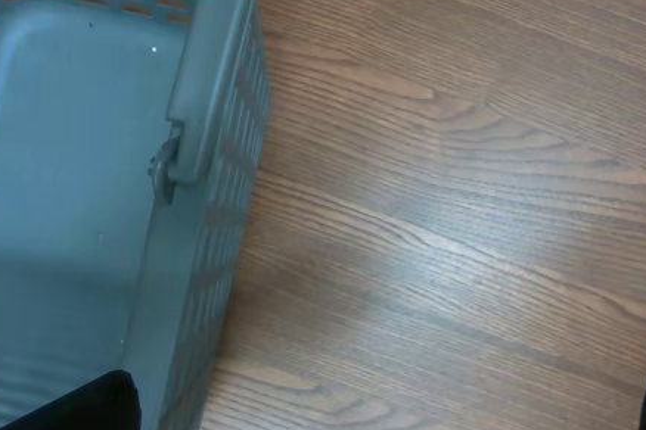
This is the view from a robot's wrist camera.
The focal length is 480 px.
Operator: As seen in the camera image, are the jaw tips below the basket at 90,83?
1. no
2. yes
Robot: 2.
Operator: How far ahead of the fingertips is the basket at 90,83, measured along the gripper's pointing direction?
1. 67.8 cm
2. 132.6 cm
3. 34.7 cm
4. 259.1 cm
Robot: 3.
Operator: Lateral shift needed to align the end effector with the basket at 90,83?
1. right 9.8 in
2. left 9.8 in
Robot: 2.
